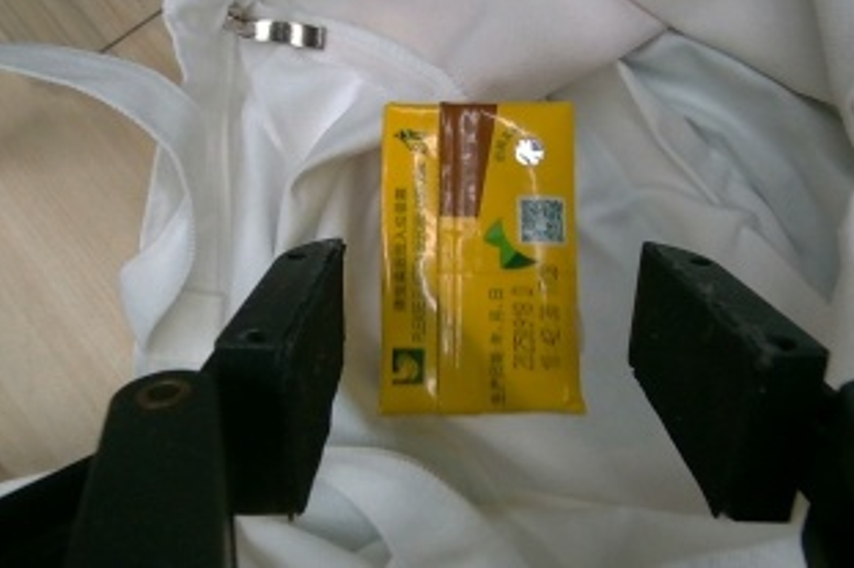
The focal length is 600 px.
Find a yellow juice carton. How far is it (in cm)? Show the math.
Location: (479, 256)
Endpoints: (477, 106), (482, 413)
Size in the image = sqrt((482 - 477)^2 + (413 - 106)^2) = 307 px
Physical size: about 6.0 cm
Distance from the camera = focal length * physical size / size in the image = 600 * 6.0 / 307 = 11.7 cm
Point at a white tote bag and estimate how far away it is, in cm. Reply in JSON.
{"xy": [729, 75], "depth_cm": 19.9}
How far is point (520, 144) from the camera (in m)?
0.119
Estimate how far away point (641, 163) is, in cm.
22.2
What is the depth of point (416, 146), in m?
0.118
